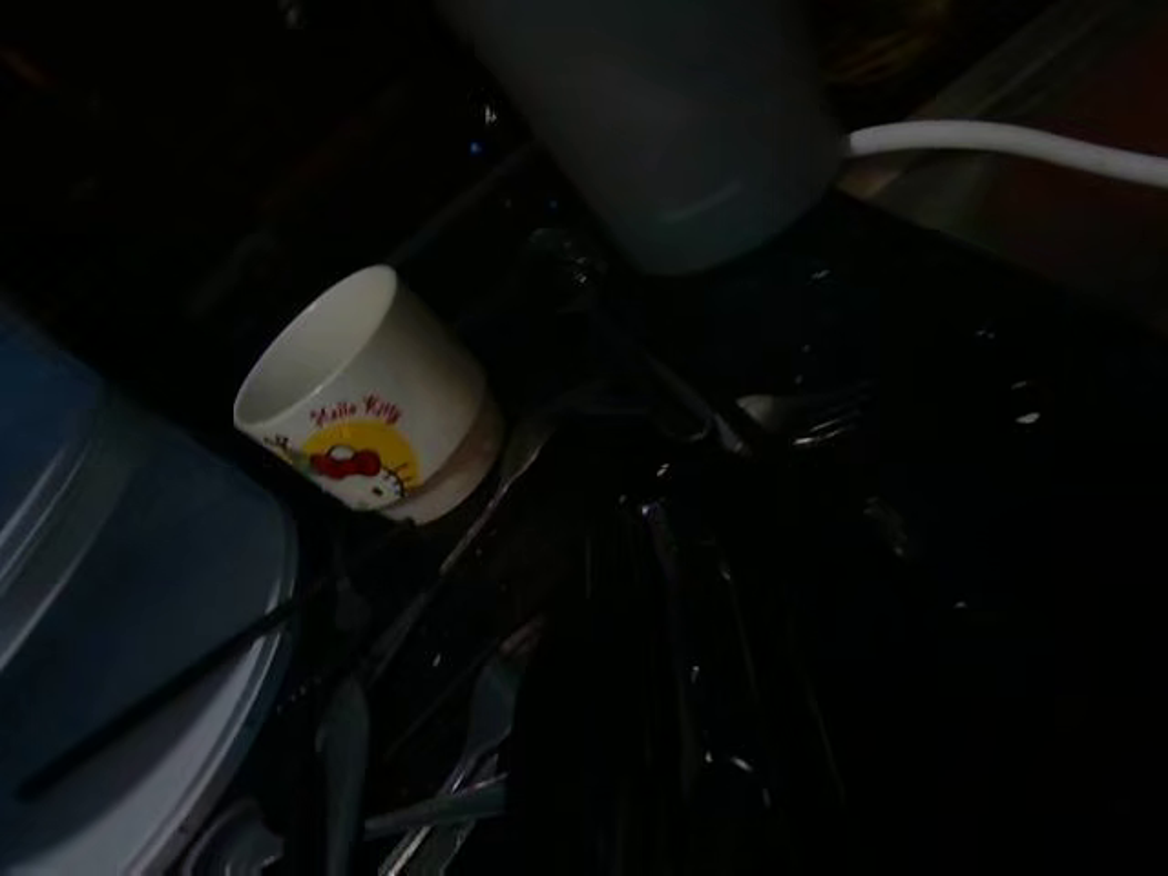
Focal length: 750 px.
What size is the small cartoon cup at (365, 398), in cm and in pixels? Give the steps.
Physical size ≈ 11.1 cm
Endpoints: (291, 324), (465, 498)
Size in the image = √((465 − 291)² + (498 − 324)²) = 246 px
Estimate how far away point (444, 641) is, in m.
0.266
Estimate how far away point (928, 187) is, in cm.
32.9
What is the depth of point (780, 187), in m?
0.299
